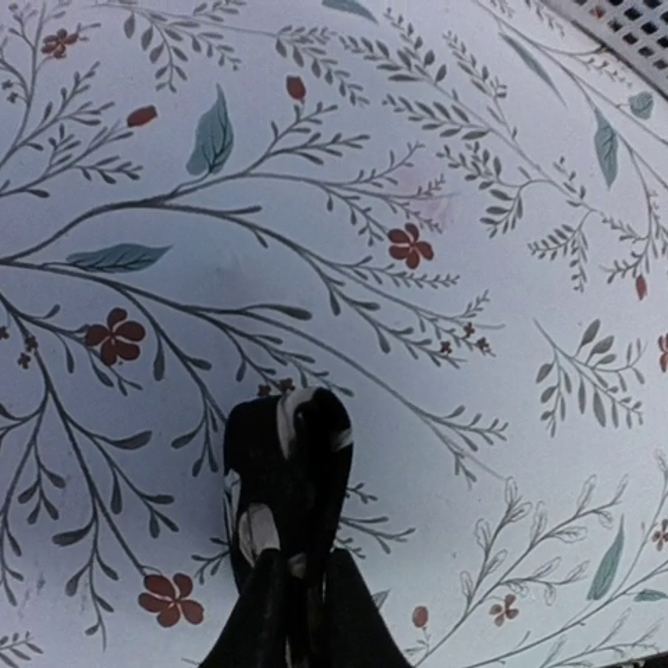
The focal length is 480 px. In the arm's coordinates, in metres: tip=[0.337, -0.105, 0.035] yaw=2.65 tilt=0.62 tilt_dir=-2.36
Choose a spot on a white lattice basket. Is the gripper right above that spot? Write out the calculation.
White lattice basket: pixel (647, 28)
Where the gripper would land: (306, 567)
Gap right in the image: about 0.154 m
Gap up in the image: about 0.189 m
Image right, in the arm's axes = (cos(yaw), sin(yaw)) = (cos(2.65), sin(2.65)) = (-0.882, 0.472)
Image up, in the arm's axes = (-sin(yaw), cos(yaw)) = (-0.472, -0.882)
Move = gap right * image right + gap up * image up = 0.154 * (-0.882, 0.472) + 0.189 * (-0.472, -0.882) = (-0.225, -0.094) m
Goal = tip + move = (0.337, -0.105) + (-0.225, -0.094) = (0.112, -0.199) m
Distance to move = sqrt((-0.225)^2 + (-0.094)^2) = 0.244 m
Lined up (within 0.02 m)? 0.244 >= 0.02, so no
